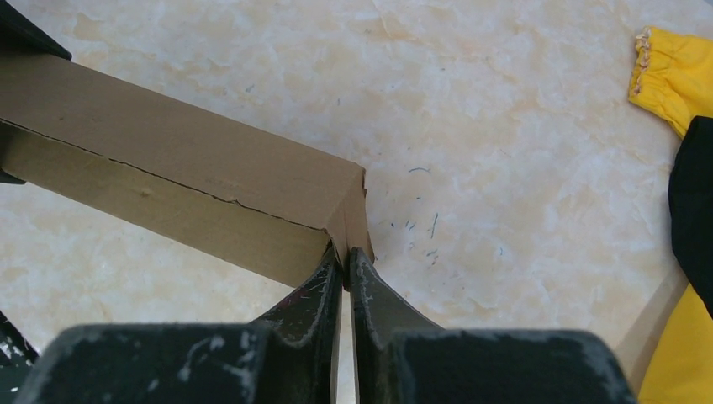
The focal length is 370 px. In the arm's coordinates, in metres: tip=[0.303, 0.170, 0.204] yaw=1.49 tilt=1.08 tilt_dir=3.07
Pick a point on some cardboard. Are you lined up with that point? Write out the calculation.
Cardboard: pixel (250, 197)
Going straight down, the gripper lands at: (349, 269)
Error right in the image ≈ -0.036 m
Error up in the image ≈ 0.019 m
Image right, in the arm's axes = (cos(yaw), sin(yaw)) = (cos(1.49), sin(1.49)) = (0.081, 0.997)
Image up, in the arm's axes = (-sin(yaw), cos(yaw)) = (-0.997, 0.081)
Move = error right · image right + error up · image up = -0.036 · (0.081, 0.997) + 0.019 · (-0.997, 0.081) = (-0.022, -0.034) m
Target = tip + move = (0.303, 0.170) + (-0.022, -0.034) = (0.281, 0.136) m
Distance to move = √((-0.022)² + (-0.034)²) = 0.040 m
Lined up (within 0.02 m)? 0.040 ≥ 0.02, so no
